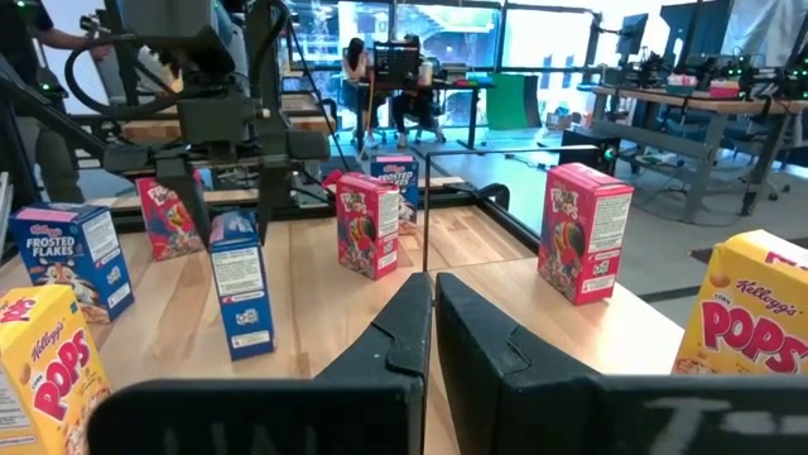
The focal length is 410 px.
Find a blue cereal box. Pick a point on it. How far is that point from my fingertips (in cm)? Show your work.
Where the fingertips would meet: at (443, 294), depth ≈ 10.9 cm
Blue cereal box: at (66, 238), depth ≈ 39.7 cm
Ahead = object depth - fingertip depth = 39.7 - 10.9 = 28.8 cm
Right of the fingertips ≈ -34.0 cm
Down from the fingertips ≈ -0.5 cm
Distance = sqrt(ahead^2 + right^2 + down^2) = sqrt(28.8^2 + (-34.0)^2 + (-0.5)^2) = 44.6 cm
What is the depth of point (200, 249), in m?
0.595
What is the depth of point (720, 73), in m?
2.996
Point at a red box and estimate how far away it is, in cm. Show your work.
Position in the image: (587, 197)
Opposite edges: (569, 299), (592, 169)
Size in pixels = sqrt((592 - 569)^2 + (299 - 169)^2) = 132 px
Real size ≈ 12.9 cm
Depth = focal length * real size / size in pixels = 410 * 12.9 / 132 = 40.1 cm
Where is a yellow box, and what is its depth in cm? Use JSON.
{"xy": [54, 384], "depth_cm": 25.9}
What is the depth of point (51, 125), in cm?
60.4
